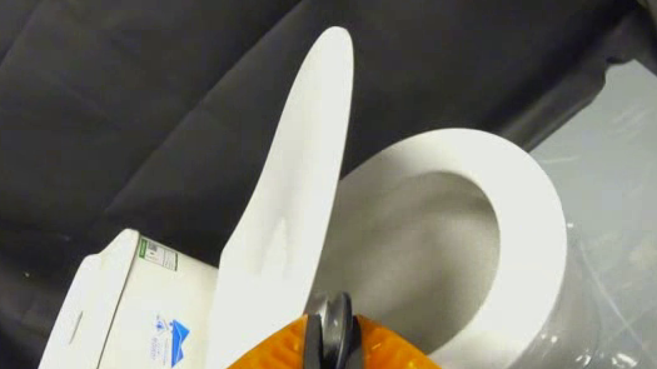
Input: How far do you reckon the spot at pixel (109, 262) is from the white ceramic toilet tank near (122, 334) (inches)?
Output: 7
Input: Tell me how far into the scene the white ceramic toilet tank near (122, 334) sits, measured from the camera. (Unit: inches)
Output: 17
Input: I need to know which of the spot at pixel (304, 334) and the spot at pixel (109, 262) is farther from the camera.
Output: spot at pixel (109, 262)
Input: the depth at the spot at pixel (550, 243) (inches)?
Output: 12
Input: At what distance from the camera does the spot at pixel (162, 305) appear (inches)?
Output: 20
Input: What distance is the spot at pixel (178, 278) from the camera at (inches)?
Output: 22
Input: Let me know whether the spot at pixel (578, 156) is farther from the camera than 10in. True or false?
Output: true
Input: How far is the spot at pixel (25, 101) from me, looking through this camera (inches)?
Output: 25
